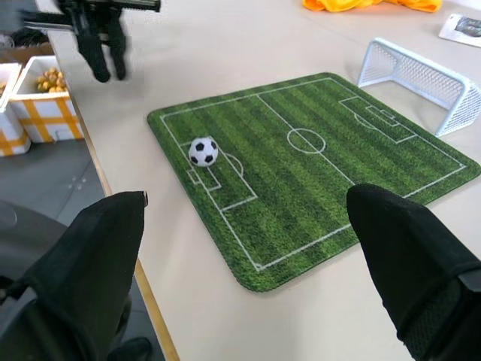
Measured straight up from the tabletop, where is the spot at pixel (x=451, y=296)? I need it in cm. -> It's 10.5 cm up.
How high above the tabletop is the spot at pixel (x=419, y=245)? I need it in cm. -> Its height is 10.6 cm.
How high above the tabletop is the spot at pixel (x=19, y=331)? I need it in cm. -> Its height is 10.6 cm.
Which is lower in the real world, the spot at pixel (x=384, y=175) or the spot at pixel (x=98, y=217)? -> The spot at pixel (x=384, y=175) is lower.
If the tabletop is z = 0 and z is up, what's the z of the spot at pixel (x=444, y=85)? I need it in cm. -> It's 2.0 cm up.
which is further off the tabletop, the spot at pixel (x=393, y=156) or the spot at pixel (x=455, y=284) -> The spot at pixel (x=455, y=284) is higher.
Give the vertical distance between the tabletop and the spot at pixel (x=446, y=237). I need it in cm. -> It's 10.8 cm up.
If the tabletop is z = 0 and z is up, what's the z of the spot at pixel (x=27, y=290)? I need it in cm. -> Its height is 10.6 cm.
